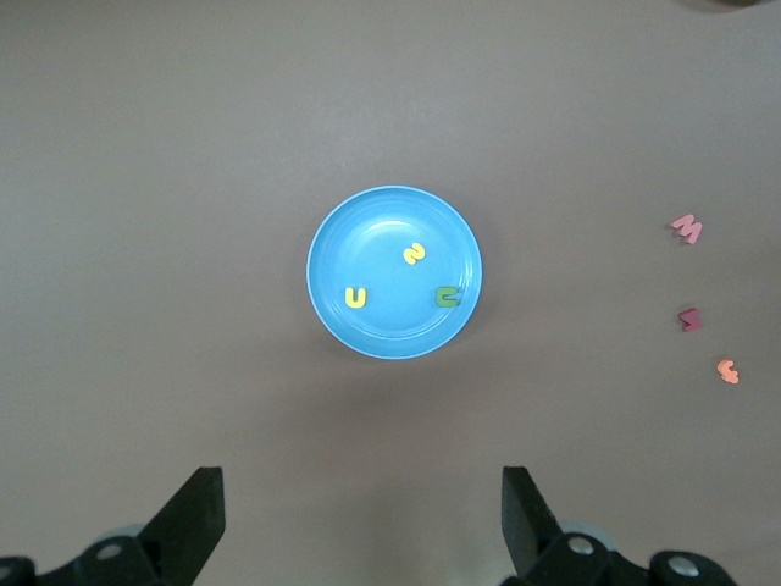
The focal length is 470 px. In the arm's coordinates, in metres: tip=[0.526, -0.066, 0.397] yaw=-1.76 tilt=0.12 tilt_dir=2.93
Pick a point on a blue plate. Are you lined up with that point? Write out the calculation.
Blue plate: at (394, 265)
Going straight down, the gripper lands at: (386, 282)
Error right in the image ≈ 0.011 m
Error up in the image ≈ 0.019 m
Image right, in the arm's axes = (cos(yaw), sin(yaw)) = (cos(-1.76), sin(-1.76)) = (-0.188, -0.982)
Image up, in the arm's axes = (-sin(yaw), cos(yaw)) = (0.982, -0.188)
Move = error right × image right + error up × image up = 0.011 × (-0.188, -0.982) + 0.019 × (0.982, -0.188) = (0.017, -0.014) m
Goal = tip + move = (0.526, -0.066) + (0.017, -0.014) = (0.543, -0.080) m
Length of the move = √(0.017² + (-0.014)²) = 0.022 m
Lined up (within 0.02 m)? 0.022 ≥ 0.02, so no
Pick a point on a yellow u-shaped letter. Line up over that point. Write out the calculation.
Yellow u-shaped letter: at (354, 302)
Going straight down, the gripper lands at: (386, 282)
Error right in the image ≈ -0.037 m
Error up in the image ≈ -0.022 m
Image right, in the arm's axes = (cos(yaw), sin(yaw)) = (cos(-1.76), sin(-1.76)) = (-0.188, -0.982)
Image up, in the arm's axes = (-sin(yaw), cos(yaw)) = (0.982, -0.188)
Move = error right × image right + error up × image up = -0.037 × (-0.188, -0.982) + (-0.022) × (0.982, -0.188) = (-0.015, 0.040) m
Goal = tip + move = (0.526, -0.066) + (-0.015, 0.040) = (0.511, -0.026) m
Length of the move = √((-0.015)² + 0.040²) = 0.043 m
Lined up before moving (within 0.02 m)? 0.043 ≥ 0.02, so no
